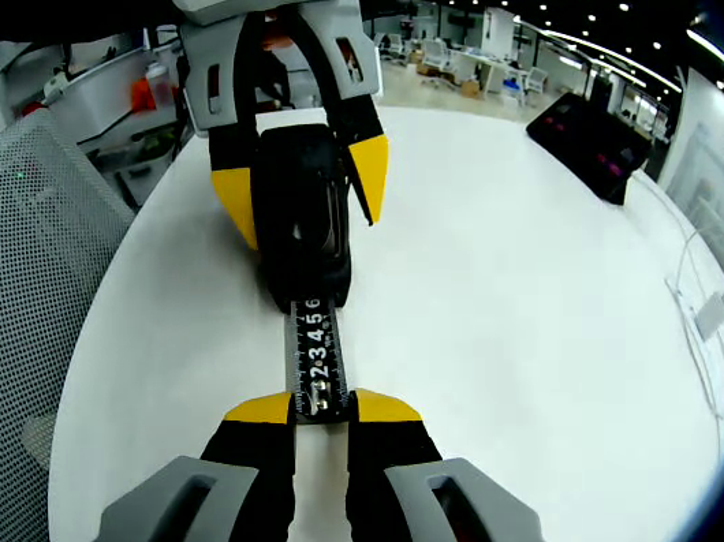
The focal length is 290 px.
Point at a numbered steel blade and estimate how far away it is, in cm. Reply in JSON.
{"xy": [314, 362], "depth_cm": 12.8}
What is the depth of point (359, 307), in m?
0.16
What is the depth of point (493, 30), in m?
3.28
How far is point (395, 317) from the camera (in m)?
0.16
